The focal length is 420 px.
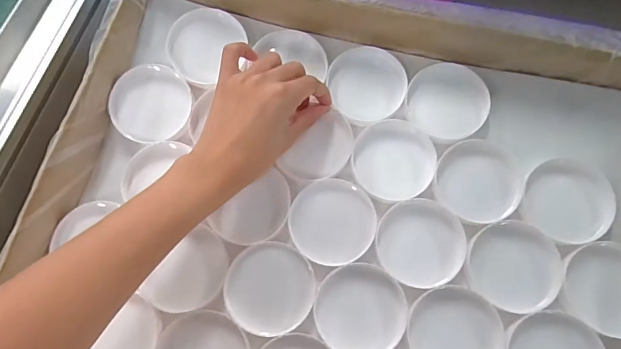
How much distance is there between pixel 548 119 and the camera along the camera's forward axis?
1.355ft

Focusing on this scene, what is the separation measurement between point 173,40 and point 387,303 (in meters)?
0.322

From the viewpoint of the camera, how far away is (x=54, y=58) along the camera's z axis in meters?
0.457

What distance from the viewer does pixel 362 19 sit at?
15.75 inches

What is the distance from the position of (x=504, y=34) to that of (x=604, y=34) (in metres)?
0.093

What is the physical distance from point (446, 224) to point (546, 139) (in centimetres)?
13.4

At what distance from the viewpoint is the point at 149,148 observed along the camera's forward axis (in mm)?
395

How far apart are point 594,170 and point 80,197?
18.94 inches

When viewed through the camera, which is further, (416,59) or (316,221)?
(416,59)

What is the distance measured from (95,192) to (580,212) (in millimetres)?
458

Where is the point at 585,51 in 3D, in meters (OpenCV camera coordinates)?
(0.245, -0.110, 0.375)

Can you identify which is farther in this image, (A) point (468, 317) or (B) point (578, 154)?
(B) point (578, 154)

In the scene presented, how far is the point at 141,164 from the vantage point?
39.8 centimetres

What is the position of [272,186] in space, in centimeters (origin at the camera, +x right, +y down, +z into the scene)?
(-3.5, 1.1, 38.9)

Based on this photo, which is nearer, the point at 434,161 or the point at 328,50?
the point at 434,161

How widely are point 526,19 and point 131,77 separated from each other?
38.1cm

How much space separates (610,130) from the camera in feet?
1.315

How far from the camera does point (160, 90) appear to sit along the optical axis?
411 millimetres

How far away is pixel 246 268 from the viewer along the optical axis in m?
0.371

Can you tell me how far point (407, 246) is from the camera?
390 mm

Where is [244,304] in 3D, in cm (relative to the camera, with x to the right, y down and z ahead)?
(-5.7, 11.3, 36.7)
